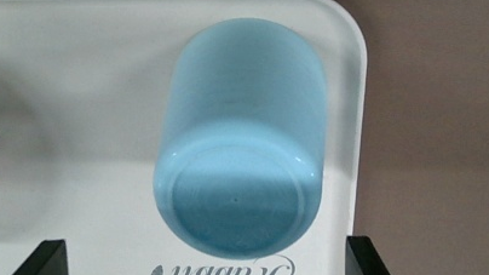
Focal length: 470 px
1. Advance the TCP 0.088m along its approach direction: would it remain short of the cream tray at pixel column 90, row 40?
no
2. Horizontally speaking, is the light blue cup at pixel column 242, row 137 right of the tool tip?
yes
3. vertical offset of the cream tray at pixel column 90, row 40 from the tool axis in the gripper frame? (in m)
up 0.07
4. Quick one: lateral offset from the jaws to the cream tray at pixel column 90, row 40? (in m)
left 0.06
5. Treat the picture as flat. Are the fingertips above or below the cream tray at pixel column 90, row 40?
below
